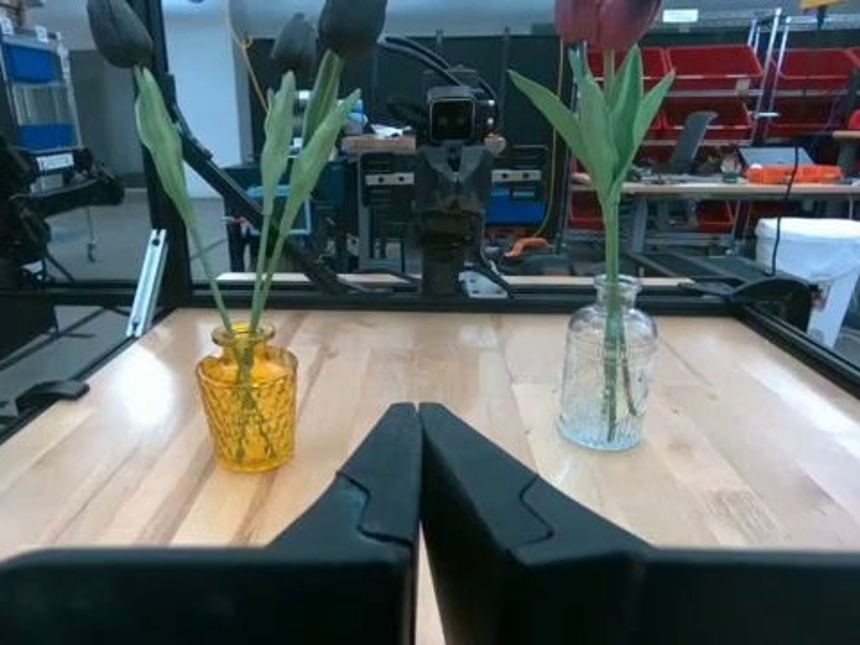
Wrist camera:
Toward the yellow vase located at column 248, row 377, how far does the dark maroon tulip located at column 610, row 33 need to go in each camera direction: left/right, up/down, forward/back? Report lengths in cm.
Answer: left 23.5 cm, down 22.0 cm, forward 4.0 cm
Would the gripper, opening to 10 cm, be wide enough for the yellow vase? Write 1 for yes and 0 for no.
Answer: 1
